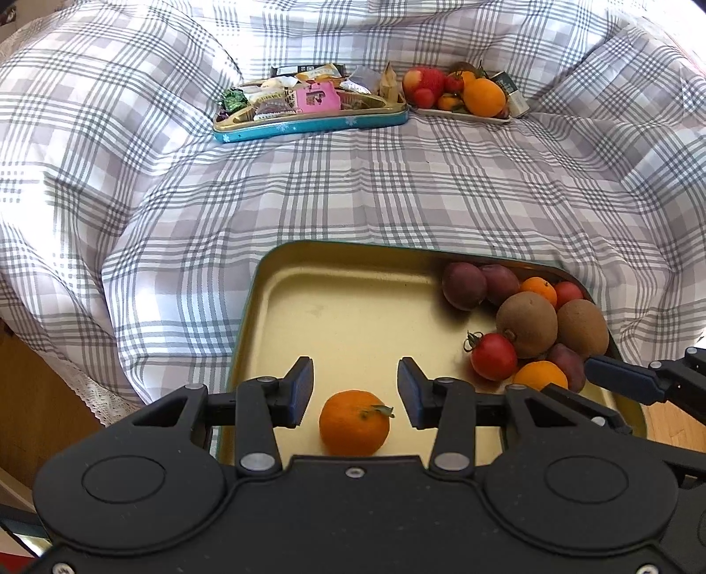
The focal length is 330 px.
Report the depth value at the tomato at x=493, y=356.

Around 0.222 m

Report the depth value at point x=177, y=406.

Around 0.082 m

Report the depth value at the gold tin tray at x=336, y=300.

Around 0.275 m

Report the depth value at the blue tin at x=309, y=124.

Around 0.430 m

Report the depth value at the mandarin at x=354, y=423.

Around 0.171 m

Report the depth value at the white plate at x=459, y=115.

Around 0.471 m

